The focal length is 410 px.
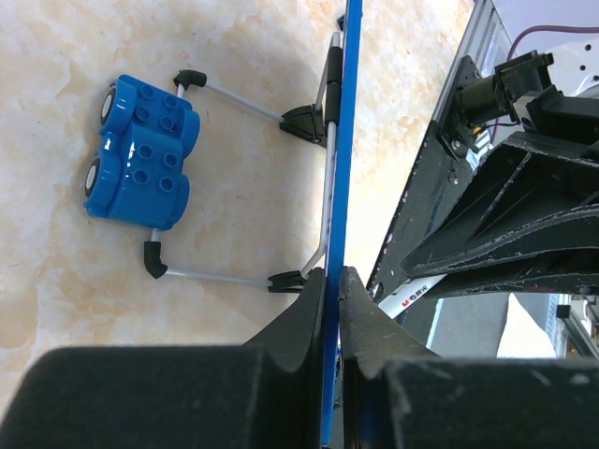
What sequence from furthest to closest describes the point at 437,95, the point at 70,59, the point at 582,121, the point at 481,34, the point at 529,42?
the point at 529,42
the point at 481,34
the point at 437,95
the point at 70,59
the point at 582,121

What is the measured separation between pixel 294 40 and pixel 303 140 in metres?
0.10

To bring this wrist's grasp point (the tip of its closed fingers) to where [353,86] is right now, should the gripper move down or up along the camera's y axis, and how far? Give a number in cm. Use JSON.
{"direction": "up", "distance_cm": 7.5}

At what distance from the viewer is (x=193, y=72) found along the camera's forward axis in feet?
1.03

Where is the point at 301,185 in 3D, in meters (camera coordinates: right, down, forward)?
(0.003, -0.036, 0.381)

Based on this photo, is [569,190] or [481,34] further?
[481,34]

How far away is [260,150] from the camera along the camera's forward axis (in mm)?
356

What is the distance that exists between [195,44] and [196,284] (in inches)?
7.42

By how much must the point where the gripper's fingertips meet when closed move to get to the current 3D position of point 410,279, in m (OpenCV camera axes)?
(0.043, 0.008, 0.051)

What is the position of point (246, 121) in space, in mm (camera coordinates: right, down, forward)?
(-44, -88, 350)

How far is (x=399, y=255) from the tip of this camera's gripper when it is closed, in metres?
0.33

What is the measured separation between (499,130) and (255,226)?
0.53 metres

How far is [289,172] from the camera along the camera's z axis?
1.225 ft

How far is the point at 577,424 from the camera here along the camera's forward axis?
29 mm

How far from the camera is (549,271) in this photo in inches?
6.20

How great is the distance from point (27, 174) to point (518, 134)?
26.8 cm

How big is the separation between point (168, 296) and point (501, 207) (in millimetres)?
223

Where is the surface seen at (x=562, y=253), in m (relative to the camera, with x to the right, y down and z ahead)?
(0.108, 0.012, 0.156)

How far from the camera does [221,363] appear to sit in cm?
3.5

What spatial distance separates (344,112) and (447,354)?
1.422ft

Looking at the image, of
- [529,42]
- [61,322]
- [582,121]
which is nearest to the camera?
[582,121]

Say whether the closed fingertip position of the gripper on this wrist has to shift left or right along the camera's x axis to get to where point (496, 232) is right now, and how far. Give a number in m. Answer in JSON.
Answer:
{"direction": "right", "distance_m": 0.073}

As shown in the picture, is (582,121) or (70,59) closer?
(582,121)

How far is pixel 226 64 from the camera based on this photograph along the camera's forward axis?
343 mm

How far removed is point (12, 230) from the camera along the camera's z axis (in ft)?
0.78

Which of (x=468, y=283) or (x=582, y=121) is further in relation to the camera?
(x=468, y=283)

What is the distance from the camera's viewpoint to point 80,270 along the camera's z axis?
0.26 m
